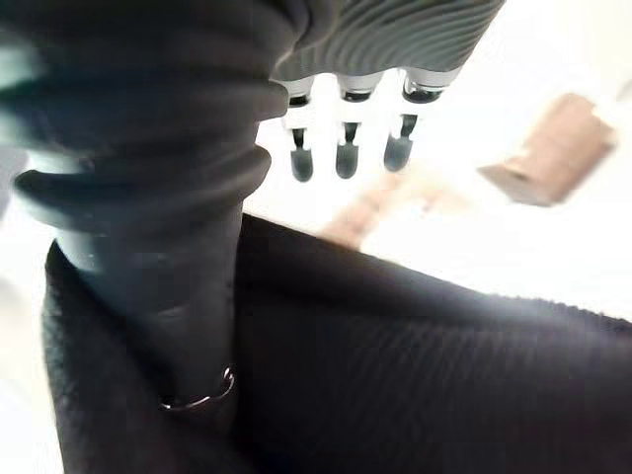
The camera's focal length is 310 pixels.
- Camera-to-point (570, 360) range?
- Somewhere near 7.4 cm.
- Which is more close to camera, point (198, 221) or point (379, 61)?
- Point (198, 221) is nearer.
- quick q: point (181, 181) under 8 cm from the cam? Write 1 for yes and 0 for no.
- 1
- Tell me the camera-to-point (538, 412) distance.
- It's 6.7 cm away.
